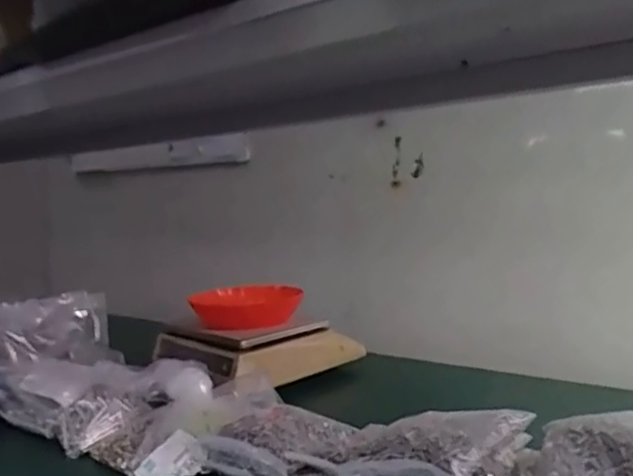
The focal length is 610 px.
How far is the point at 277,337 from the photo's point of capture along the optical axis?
1091 mm

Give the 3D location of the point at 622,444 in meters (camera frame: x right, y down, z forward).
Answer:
(0.276, 0.187, 0.547)

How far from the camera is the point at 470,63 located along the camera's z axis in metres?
0.582

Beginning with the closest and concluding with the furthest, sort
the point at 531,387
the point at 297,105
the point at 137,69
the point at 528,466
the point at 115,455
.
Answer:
the point at 137,69 → the point at 528,466 → the point at 297,105 → the point at 115,455 → the point at 531,387

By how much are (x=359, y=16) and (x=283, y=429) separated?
54.2 centimetres

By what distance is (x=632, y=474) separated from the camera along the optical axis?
1.695ft

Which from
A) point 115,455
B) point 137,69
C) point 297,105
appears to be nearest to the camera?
point 137,69

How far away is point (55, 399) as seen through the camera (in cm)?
92.0

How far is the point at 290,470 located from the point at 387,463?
5.68 inches

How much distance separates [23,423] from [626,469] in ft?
2.745

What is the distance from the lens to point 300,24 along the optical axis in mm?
456

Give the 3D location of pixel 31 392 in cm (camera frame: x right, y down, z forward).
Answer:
(-44.1, 23.9, 93.6)

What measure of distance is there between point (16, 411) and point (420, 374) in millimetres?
713

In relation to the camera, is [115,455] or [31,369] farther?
[31,369]

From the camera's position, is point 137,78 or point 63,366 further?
point 63,366

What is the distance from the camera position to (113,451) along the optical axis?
80.5cm

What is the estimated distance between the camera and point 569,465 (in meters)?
0.540

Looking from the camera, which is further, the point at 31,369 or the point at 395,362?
the point at 395,362

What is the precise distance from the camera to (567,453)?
56.4 cm

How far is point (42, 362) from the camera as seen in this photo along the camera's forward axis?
1.010 m

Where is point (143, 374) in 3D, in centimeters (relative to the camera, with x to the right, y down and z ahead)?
(-26.5, 21.0, 92.9)

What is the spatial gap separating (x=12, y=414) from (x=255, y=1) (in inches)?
32.38

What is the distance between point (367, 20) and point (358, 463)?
438 mm
